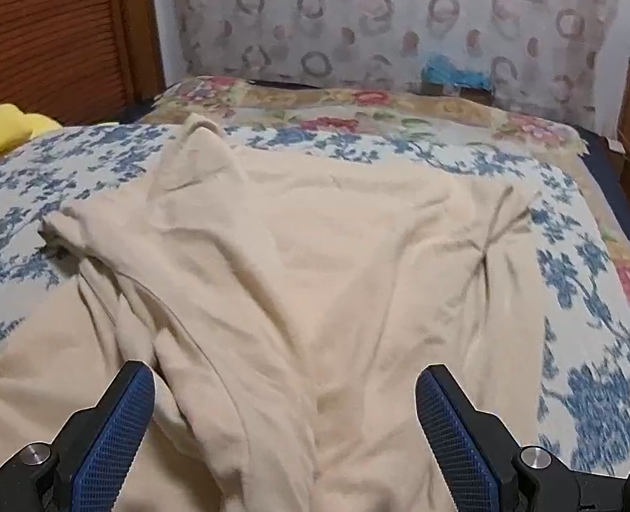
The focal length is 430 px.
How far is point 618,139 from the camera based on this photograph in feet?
5.778

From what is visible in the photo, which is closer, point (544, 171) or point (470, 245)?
point (470, 245)

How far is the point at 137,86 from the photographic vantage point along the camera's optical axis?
1.395 metres

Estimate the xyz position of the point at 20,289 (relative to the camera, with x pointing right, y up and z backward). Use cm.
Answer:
(-21.1, -2.5, -25.9)

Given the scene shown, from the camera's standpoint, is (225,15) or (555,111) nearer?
(555,111)

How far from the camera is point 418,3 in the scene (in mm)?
1756

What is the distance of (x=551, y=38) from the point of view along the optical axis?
161.2 centimetres

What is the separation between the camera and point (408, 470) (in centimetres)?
14.9

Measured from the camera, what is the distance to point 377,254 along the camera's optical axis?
26.4 centimetres

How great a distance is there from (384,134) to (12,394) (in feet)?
3.761

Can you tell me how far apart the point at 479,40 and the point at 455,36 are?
0.117 meters

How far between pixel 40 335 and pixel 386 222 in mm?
231

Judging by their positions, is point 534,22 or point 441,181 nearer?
point 441,181

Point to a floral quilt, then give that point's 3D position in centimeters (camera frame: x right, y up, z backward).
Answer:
(368, 105), at (17.5, 48.4, -133.6)

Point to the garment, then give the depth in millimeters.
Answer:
[332,245], 275 millimeters

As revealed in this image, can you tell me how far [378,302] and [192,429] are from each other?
123mm

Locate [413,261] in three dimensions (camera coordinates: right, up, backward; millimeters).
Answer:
(59, -3, -256)

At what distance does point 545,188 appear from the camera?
35.1cm

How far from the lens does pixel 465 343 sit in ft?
0.666
